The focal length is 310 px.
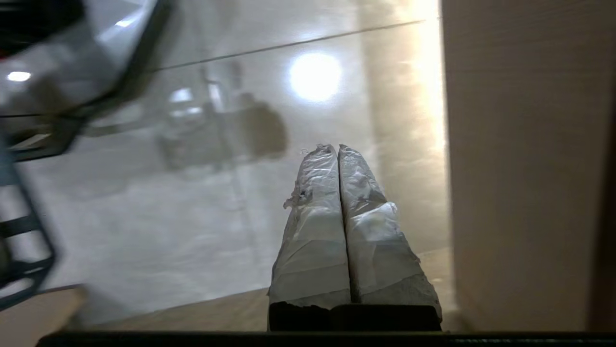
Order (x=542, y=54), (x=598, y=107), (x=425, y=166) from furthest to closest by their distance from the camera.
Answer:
(x=425, y=166)
(x=542, y=54)
(x=598, y=107)

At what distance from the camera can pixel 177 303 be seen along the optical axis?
826mm

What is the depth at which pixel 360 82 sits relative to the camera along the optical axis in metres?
0.688

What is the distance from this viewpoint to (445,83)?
1.617 ft

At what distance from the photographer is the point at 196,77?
65.6 cm

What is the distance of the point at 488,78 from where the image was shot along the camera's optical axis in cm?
39.0

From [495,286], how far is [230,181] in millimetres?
557

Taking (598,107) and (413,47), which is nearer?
(598,107)

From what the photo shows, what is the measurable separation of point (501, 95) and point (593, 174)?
13.7cm

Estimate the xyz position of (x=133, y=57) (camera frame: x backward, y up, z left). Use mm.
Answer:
(-428, 162, 244)

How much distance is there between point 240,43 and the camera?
643mm

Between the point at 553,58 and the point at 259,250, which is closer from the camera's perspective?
the point at 553,58

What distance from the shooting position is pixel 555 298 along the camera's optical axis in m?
0.352

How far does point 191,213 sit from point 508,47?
2.265ft

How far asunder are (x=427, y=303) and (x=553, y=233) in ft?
1.179

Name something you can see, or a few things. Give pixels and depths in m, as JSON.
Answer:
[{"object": "wood-grain panel", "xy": [519, 169], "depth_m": 0.368}]

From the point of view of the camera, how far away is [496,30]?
358 mm

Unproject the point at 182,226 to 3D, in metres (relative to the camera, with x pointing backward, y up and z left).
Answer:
(-0.759, -0.126, 0.312)
